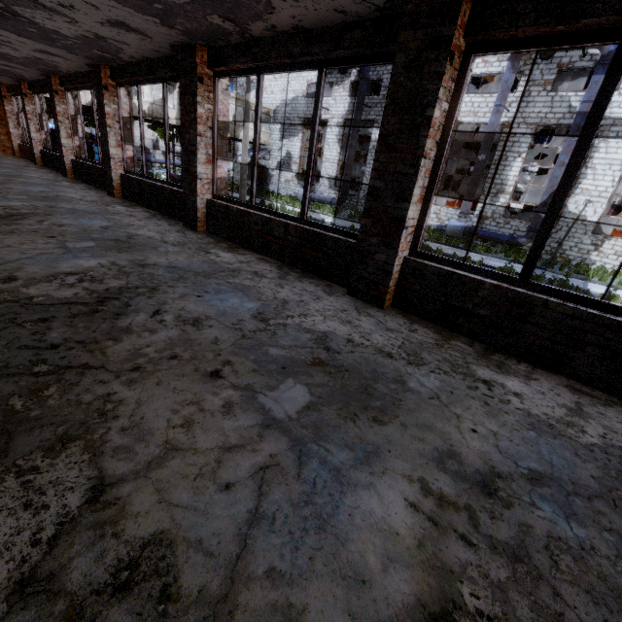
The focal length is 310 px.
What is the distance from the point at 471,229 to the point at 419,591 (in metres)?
21.8

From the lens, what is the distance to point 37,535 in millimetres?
1274

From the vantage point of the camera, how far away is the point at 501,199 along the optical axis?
19.3 m

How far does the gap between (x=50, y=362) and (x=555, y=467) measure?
3.53 m

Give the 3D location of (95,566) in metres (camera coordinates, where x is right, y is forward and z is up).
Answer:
(-0.84, 1.21, -0.99)

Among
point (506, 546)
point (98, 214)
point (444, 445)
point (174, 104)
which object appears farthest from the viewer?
point (174, 104)

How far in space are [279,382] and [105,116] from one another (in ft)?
32.0

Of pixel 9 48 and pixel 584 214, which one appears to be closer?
pixel 9 48

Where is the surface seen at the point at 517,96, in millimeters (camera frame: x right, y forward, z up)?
(11797, 17766, 12242)

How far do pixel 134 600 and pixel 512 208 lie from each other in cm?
6588

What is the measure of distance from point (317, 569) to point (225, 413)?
1018mm

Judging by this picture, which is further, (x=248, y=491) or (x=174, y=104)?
(x=174, y=104)

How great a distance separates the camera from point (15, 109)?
1596 centimetres

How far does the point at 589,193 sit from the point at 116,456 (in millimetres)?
23110

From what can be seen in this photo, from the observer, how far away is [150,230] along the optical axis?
615 centimetres

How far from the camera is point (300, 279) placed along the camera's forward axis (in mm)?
4742

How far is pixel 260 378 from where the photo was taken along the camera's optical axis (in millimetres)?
2416

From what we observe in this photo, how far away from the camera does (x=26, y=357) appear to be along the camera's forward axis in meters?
2.26

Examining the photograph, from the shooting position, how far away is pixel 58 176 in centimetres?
1173

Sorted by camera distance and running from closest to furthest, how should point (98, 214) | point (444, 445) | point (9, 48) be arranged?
point (444, 445) < point (98, 214) < point (9, 48)

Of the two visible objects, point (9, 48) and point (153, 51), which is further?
point (9, 48)

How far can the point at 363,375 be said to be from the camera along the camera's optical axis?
8.70ft

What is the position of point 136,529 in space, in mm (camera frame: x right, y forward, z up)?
(-756, 1349, -946)
